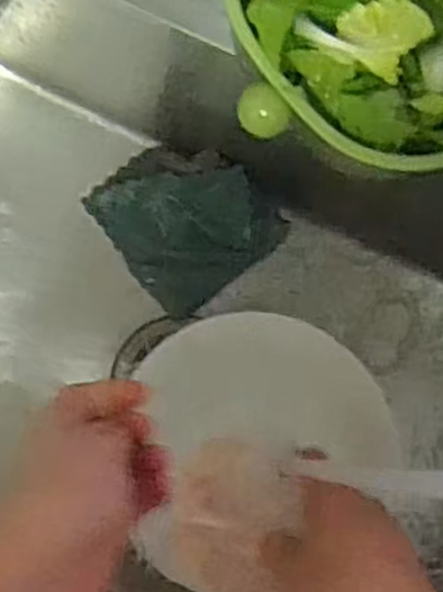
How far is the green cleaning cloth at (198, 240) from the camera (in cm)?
60.3
